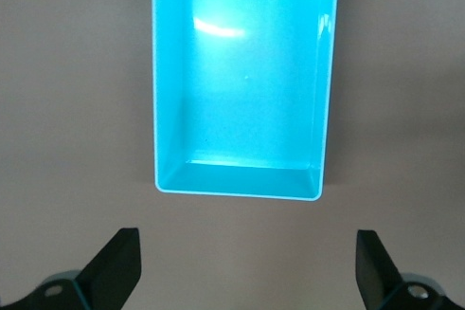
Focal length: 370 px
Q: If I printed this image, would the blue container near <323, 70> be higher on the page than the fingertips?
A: Yes.
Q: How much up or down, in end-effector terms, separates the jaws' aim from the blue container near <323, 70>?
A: 9.0cm up.
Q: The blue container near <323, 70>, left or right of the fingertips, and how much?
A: That's 8.7cm right.
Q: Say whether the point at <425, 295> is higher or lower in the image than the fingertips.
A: In the image, the point at <425, 295> appears lower than the fingertips.
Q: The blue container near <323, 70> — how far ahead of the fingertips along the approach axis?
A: 38.6cm forward.
